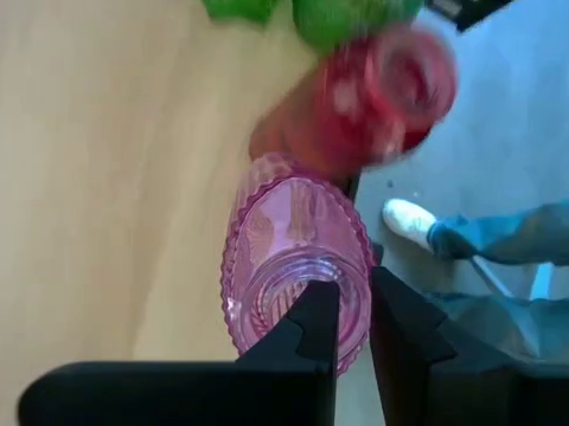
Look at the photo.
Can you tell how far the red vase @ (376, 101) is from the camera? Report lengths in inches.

5.2 inches

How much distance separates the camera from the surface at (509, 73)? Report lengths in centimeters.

148.6 centimeters

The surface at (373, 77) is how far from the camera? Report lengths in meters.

0.130 meters

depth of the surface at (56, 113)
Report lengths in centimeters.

20.9 centimeters

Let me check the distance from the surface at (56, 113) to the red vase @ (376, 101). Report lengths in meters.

0.170 meters

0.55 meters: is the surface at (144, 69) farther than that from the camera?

no

